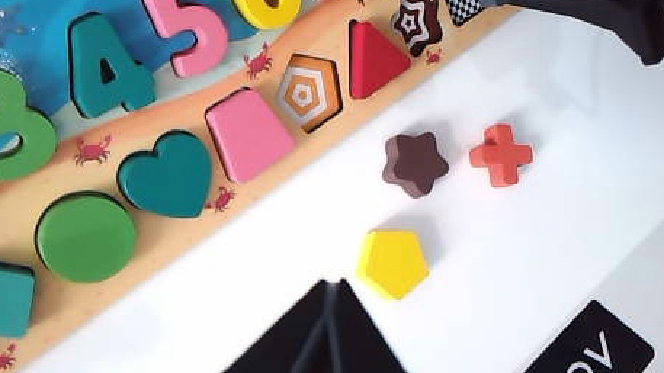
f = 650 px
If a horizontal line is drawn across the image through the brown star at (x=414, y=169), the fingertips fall below it.
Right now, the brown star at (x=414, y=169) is 20 cm from the gripper tips.
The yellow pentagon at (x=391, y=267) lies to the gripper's right.
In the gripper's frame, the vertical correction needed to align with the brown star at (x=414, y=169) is 5 cm down.
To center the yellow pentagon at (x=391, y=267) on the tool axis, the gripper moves 1 cm to the right and 9 cm down.
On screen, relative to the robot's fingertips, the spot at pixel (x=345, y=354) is lower.
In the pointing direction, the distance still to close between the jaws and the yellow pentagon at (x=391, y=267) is 16 cm.
